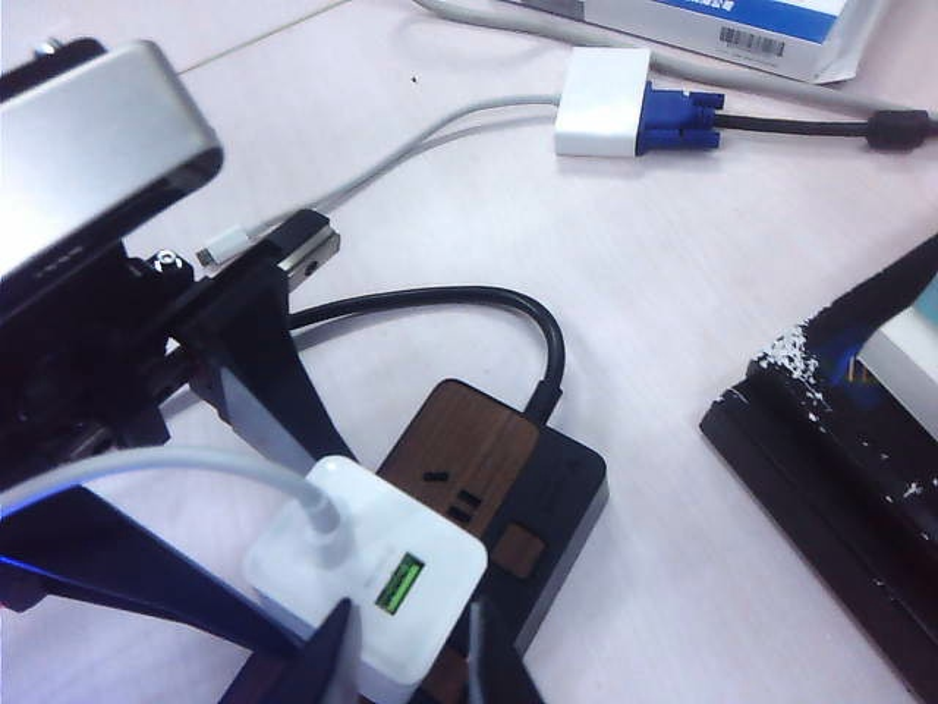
Among the blue plug at 673,119 and the charger at 368,588, the end effector's fingertips are closer to the charger.
